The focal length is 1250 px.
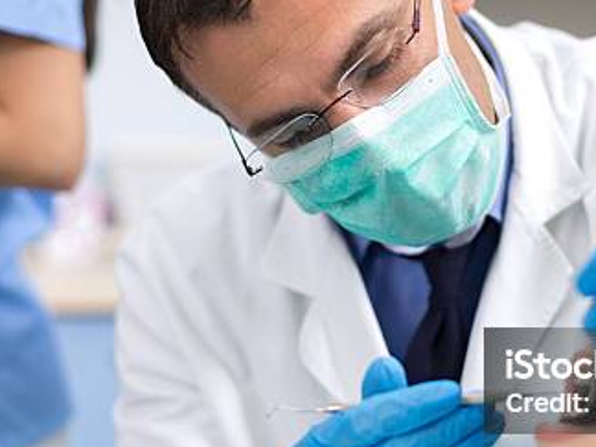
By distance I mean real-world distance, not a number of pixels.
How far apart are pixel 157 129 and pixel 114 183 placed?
24cm

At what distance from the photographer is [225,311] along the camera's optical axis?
1.44m

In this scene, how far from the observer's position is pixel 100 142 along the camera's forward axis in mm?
3069

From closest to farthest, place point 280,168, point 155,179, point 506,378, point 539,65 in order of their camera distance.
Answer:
point 506,378, point 280,168, point 539,65, point 155,179

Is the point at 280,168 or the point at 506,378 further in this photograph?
the point at 280,168

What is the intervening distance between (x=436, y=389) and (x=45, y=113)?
2.05 ft

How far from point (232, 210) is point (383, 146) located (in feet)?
1.19

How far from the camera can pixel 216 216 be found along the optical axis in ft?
4.86

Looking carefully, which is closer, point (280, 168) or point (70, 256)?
point (280, 168)

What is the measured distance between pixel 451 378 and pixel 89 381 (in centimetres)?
151

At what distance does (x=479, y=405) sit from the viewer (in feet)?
3.44

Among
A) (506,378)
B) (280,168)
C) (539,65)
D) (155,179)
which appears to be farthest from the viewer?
(155,179)

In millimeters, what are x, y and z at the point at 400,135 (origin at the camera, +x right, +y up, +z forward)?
(96, 83, 1169)

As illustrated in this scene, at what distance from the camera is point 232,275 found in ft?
4.75

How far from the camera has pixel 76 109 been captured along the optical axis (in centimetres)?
146

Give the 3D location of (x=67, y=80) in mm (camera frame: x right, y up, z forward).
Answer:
(-263, 164, 1455)

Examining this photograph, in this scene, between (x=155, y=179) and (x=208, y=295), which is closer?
(x=208, y=295)

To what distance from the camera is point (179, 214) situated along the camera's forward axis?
1.48 meters

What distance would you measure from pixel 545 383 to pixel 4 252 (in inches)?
31.4

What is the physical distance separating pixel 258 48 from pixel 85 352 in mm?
1616

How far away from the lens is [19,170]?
4.71 feet

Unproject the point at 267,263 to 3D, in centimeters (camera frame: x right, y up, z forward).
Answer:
(-3, -5, 141)

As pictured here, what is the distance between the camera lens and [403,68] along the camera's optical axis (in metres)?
1.18
